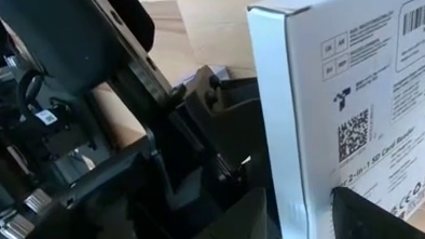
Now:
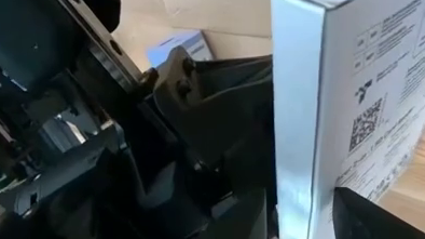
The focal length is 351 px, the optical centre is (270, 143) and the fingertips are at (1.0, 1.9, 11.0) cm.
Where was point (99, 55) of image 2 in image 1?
[137, 70]
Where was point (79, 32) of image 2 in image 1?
[121, 49]
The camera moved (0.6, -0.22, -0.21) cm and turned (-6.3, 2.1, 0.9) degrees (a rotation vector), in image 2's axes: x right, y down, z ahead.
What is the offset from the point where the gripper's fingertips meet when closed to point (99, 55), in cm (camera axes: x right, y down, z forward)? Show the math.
Match in image 1: (137, 70)
Lens distortion: too large to triangulate
Depth by eye ≈ 11.5 cm
Right of the camera = (x − centre x) × depth / focal length = (99 − 270) × 11.5 / 351 = -5.6 cm
Down from the camera = (y − centre y) × depth / focal length = (55 − 143) × 11.5 / 351 = -2.9 cm
Offset = (right, down, depth) − fingertips = (-5.6, -2.9, 11.5) − (1.0, 1.9, 11.0) = (-6.6, -4.8, 0.5) cm
Would the fingertips close on that exact spot? no
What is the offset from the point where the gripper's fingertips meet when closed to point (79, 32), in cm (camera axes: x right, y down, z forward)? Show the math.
Match in image 1: (121, 49)
Lens distortion: too large to triangulate
Depth by eye ≈ 10.5 cm
Right of the camera = (x − centre x) × depth / focal length = (79 − 270) × 10.5 / 351 = -5.7 cm
Down from the camera = (y − centre y) × depth / focal length = (32 − 143) × 10.5 / 351 = -3.3 cm
Offset = (right, down, depth) − fingertips = (-5.7, -3.3, 10.5) − (1.0, 1.9, 11.0) = (-6.7, -5.2, -0.5) cm
Would the fingertips close on that exact spot? no
